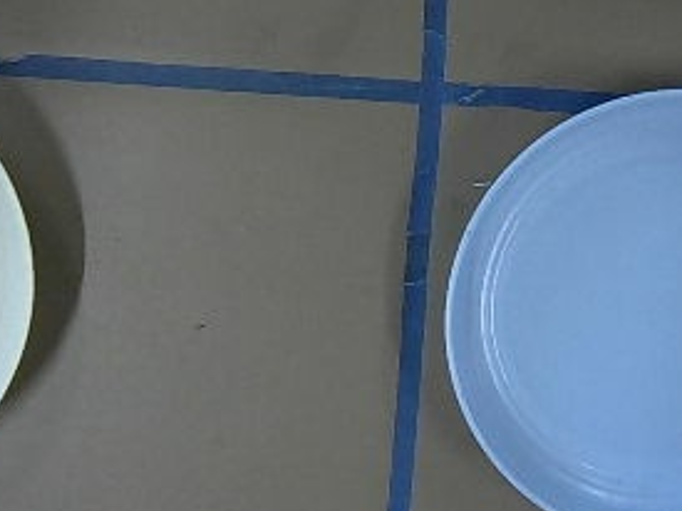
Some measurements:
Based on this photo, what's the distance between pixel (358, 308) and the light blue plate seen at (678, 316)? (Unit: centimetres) around 14.3 centimetres
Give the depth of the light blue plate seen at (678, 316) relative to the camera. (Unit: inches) around 20.2 inches
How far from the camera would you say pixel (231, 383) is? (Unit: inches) around 20.7 inches
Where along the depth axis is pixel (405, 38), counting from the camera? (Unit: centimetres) around 49.4 centimetres
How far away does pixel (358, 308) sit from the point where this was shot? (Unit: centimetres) around 51.8 centimetres
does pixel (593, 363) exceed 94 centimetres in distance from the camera no
